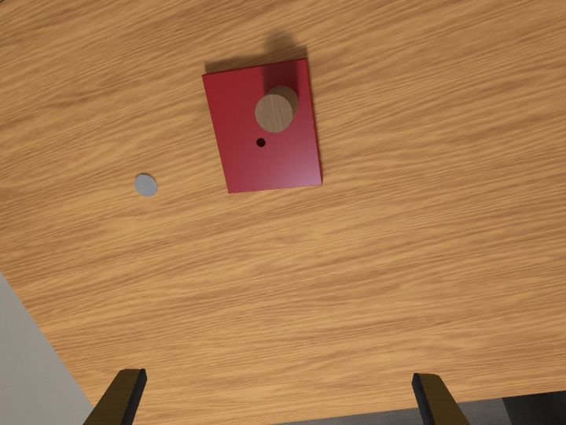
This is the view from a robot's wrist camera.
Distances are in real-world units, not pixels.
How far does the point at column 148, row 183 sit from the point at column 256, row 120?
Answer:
About 150 millimeters.
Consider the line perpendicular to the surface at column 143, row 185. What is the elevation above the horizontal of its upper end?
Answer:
About 90°.
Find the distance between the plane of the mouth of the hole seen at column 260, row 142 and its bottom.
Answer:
About 10 millimeters.
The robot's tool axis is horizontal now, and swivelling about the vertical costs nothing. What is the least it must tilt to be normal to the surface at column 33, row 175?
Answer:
About 90°.
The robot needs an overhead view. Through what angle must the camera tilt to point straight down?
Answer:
About 27°.
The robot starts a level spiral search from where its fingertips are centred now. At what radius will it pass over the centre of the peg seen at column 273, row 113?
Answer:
About 56 millimeters.
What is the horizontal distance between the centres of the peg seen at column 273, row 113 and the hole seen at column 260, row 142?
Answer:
About 38 millimeters.
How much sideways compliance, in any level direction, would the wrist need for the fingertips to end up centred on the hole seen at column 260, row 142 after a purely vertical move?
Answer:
About 57 millimeters.
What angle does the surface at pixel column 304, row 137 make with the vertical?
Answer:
About 90°.
